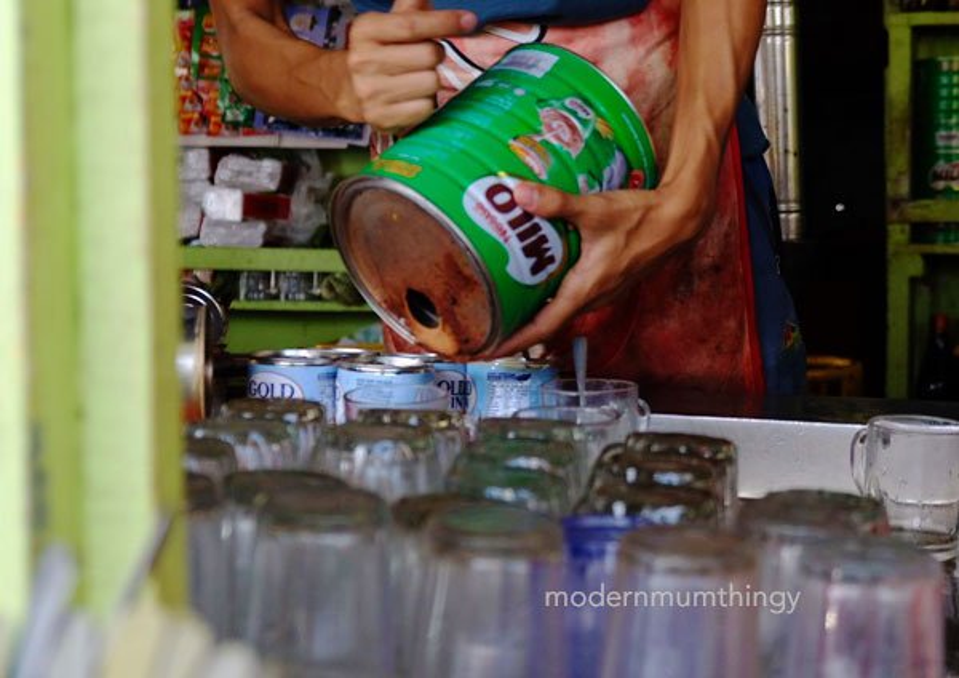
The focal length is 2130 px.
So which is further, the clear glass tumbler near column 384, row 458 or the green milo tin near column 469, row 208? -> green milo tin
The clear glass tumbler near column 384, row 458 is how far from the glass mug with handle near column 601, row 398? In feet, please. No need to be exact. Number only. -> 1
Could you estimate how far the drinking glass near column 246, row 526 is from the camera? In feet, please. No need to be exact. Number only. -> 3
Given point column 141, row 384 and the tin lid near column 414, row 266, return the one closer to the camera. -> point column 141, row 384
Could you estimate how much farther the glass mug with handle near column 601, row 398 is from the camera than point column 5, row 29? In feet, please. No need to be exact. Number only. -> 2
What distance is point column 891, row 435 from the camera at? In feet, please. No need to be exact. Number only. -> 5
